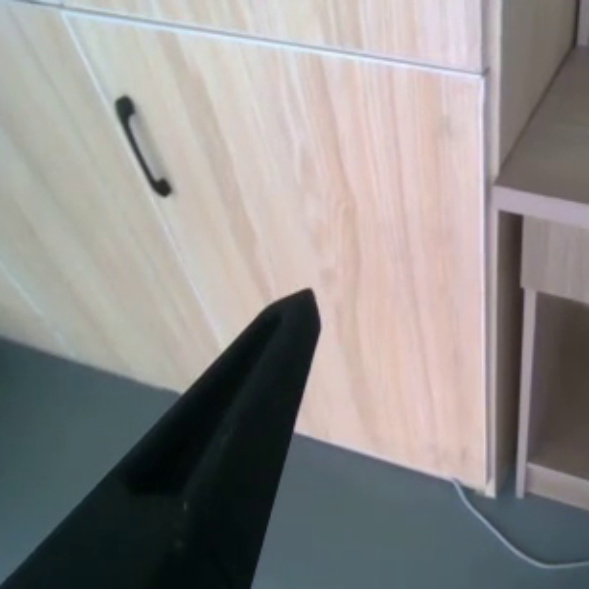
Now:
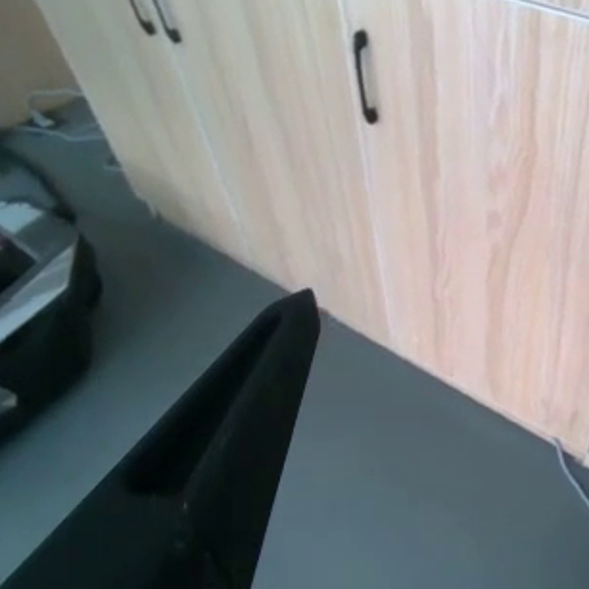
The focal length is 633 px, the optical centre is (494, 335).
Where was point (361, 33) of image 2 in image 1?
[124, 100]
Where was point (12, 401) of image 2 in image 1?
out of view
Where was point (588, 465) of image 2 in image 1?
[490, 495]
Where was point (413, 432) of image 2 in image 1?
[299, 505]
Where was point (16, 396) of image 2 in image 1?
out of view
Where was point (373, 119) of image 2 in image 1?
[165, 191]
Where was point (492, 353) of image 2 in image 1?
[364, 408]
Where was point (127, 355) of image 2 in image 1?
out of view
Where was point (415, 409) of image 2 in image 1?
[297, 479]
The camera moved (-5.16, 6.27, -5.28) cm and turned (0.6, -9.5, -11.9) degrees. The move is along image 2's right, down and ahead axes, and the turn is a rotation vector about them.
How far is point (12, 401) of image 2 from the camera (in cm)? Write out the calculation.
In image 1: out of view, so can't triangulate
Estimated depth ≈ 104.6 cm
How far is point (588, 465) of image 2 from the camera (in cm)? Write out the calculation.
In image 1: (490, 495)
Lens distortion: small
Corrected for the turn = (490, 495) rotated by (-0.6, 9.5, 11.9) degrees = (561, 510)
Shift in y = 510 - 465 = 45 px
Pixels from centre = 510 - 335 = 175 px
Depth = (focal length × move down - pixels from centre × move ahead) / shift = (633 × 6.27 - 175 × (-5.28)) / 45 = (3968.91 - (-924)) / 45 = 4892.91 / 45 = 108.7 cm
